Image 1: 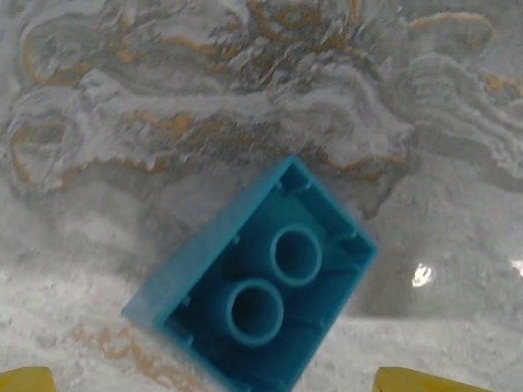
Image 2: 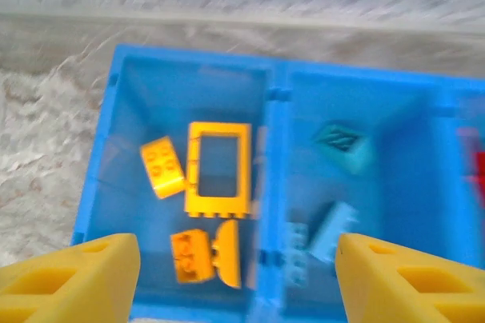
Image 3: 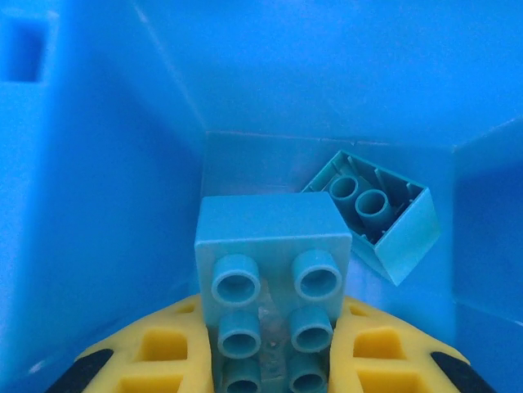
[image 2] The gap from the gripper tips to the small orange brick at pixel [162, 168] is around 24 cm.
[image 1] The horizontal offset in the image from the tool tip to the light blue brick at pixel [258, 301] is 1 cm right.
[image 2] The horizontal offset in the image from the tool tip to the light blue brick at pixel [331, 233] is 10 cm right.
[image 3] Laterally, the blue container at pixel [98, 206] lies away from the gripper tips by 4 cm left.
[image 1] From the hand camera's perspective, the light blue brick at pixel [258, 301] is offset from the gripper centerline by 2 cm up.
